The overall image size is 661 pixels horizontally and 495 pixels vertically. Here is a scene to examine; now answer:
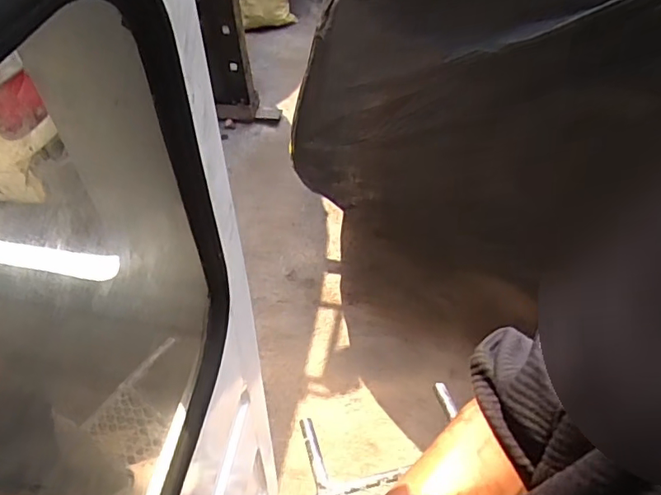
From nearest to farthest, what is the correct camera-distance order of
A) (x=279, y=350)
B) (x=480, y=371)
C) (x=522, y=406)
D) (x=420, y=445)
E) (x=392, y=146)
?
(x=522, y=406), (x=480, y=371), (x=392, y=146), (x=420, y=445), (x=279, y=350)

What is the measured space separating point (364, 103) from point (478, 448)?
1.224 metres

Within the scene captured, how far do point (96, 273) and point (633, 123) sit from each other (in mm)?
1389

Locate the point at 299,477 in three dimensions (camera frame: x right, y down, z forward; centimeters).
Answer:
(-11.3, 79.5, 178.8)

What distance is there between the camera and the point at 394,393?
2070 mm

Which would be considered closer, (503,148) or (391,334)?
(503,148)

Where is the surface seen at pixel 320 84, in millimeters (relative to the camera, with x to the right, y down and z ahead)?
(-37, -463, 1524)

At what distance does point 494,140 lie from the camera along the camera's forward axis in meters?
1.492

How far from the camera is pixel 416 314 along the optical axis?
2286 millimetres

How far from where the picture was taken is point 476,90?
4.503 feet

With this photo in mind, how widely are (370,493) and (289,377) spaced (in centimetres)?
84.6

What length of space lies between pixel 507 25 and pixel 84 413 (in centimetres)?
144.6

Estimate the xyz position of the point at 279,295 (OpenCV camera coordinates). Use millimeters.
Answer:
(-240, 222, 2377)

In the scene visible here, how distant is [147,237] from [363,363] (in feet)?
4.439

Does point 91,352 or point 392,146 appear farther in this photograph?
point 392,146

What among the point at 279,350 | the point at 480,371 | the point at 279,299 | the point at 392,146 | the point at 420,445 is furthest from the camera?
the point at 279,299

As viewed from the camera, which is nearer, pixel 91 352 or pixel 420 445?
pixel 91 352

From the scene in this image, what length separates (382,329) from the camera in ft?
7.427

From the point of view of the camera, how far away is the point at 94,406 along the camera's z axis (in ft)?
4.525

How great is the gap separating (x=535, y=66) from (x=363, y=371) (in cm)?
128.1

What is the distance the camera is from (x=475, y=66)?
4.357ft

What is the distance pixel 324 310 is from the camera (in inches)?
90.23

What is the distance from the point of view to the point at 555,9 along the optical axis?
1228mm
